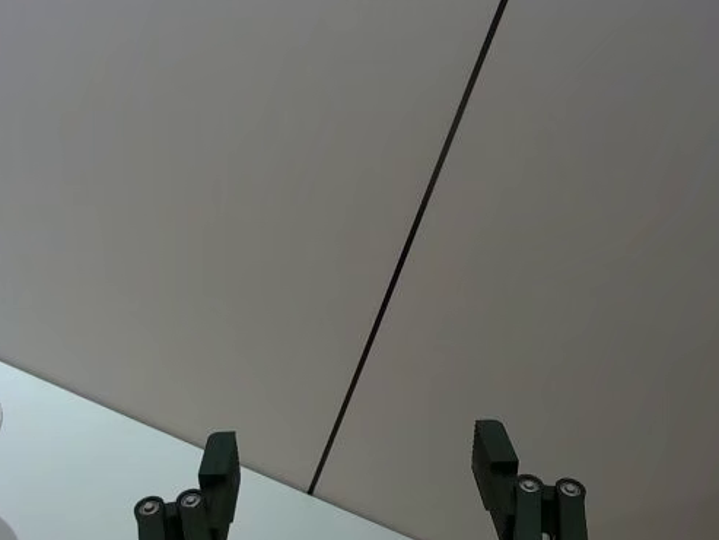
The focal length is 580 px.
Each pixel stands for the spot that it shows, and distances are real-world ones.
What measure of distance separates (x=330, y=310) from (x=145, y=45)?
26.3 centimetres

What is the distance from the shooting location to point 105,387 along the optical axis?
0.55 meters

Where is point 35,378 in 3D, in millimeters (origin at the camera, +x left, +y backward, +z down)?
(308, -534, 103)

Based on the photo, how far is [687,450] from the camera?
486 millimetres

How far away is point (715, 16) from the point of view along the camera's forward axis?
1.288 feet

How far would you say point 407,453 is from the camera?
52.8cm

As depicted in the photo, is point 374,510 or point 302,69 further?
point 374,510

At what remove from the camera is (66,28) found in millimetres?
457

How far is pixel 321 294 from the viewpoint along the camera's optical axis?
0.50m

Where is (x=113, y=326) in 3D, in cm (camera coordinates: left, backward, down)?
(23.2, -53.2, 5.3)

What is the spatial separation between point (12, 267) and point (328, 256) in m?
0.30

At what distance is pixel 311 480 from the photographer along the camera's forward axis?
553mm

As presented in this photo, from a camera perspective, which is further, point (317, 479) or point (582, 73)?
point (317, 479)

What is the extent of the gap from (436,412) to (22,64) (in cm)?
46.2

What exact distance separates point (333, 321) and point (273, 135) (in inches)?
6.53

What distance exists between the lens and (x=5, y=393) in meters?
0.51

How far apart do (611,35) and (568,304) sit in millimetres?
203

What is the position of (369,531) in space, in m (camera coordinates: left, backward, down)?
(-0.009, -0.541, 0.249)

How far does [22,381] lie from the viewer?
20.69 inches

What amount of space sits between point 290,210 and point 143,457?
25.4 centimetres
